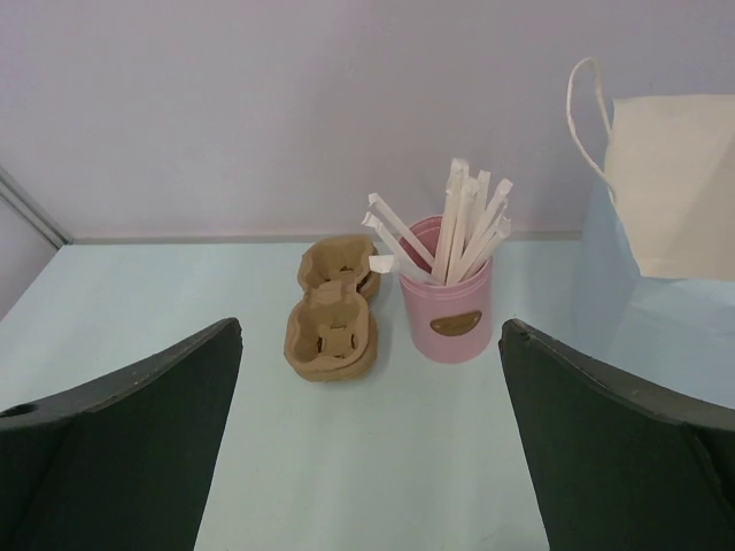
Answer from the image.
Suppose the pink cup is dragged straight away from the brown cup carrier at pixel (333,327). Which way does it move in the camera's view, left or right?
right
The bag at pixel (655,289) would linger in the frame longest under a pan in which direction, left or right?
right
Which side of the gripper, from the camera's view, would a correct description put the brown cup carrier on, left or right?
left
